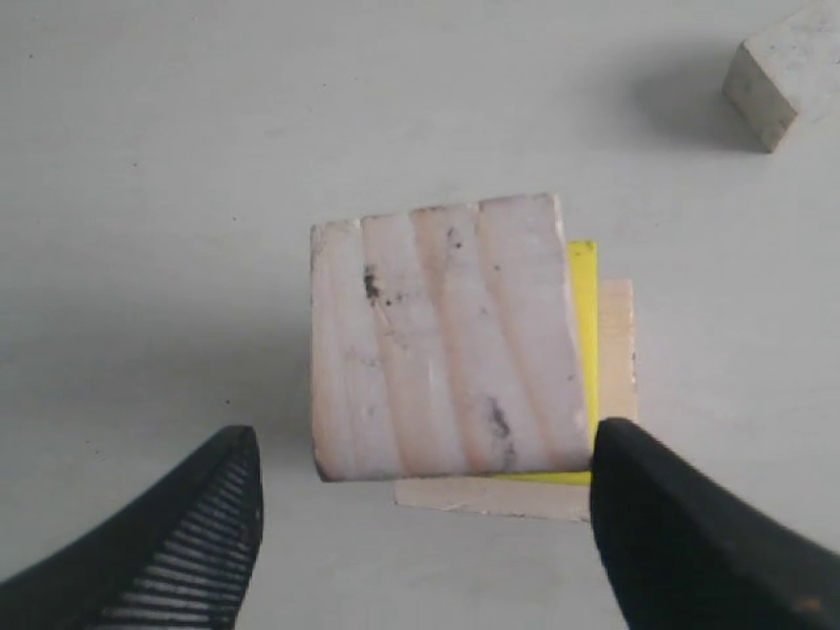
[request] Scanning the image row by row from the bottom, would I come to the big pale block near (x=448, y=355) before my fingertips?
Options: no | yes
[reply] no
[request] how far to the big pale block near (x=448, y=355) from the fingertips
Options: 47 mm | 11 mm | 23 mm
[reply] 23 mm
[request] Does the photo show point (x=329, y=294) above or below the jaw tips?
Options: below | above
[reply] above
